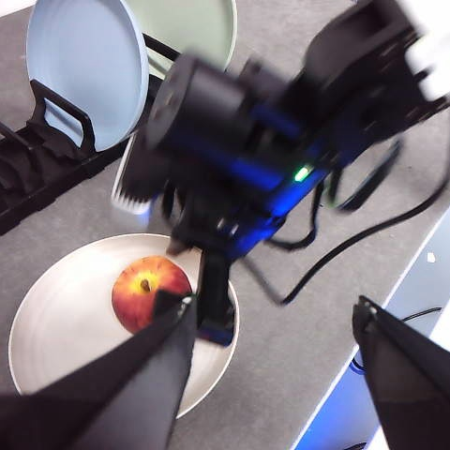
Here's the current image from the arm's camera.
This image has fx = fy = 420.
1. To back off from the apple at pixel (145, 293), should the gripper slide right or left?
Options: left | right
right
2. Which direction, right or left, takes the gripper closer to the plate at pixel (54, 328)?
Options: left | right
left
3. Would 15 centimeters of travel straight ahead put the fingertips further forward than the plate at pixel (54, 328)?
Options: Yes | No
No
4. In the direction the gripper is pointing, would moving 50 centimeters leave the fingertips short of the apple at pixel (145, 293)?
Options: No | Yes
No
